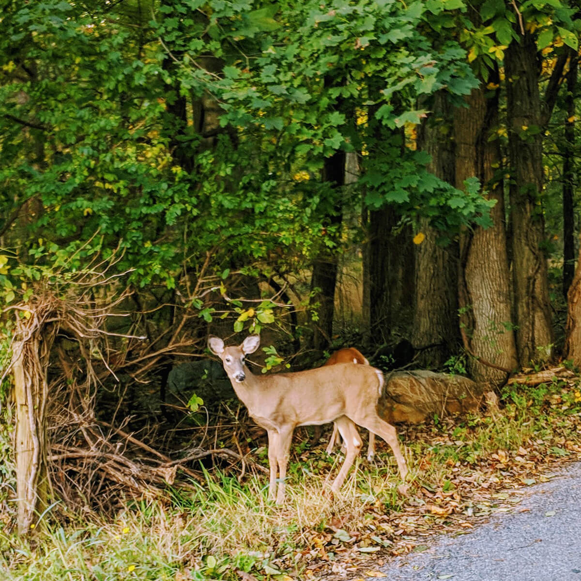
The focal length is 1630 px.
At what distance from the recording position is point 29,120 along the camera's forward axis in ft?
56.3

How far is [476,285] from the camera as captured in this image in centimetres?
2244

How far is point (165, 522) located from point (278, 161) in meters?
4.87

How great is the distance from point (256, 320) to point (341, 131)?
89.9 inches

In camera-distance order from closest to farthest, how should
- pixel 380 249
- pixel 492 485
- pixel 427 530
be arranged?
pixel 427 530 → pixel 492 485 → pixel 380 249

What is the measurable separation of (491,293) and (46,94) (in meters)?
8.57

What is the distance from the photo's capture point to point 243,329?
20.0 m

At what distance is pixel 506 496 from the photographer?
14086 millimetres

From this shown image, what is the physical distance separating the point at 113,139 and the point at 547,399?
712 cm

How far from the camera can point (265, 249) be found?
1627 cm

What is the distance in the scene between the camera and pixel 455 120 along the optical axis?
22.2 meters

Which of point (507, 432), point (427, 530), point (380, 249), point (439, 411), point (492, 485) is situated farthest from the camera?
point (380, 249)

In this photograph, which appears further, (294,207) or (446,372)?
(446,372)

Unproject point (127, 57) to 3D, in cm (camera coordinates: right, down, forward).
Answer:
(-163, -233, 1630)

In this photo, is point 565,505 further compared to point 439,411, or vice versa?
point 439,411

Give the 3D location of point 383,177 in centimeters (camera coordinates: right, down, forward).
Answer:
(91, -110, 1587)

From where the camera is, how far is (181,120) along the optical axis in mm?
17516

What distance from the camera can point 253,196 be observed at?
15.7 m

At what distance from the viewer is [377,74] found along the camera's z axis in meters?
14.3

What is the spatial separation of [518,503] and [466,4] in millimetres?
5816

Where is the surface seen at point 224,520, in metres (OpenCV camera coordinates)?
(-0.51, 1.80, 12.79)

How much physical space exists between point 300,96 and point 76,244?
254cm

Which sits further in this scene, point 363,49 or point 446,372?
point 446,372
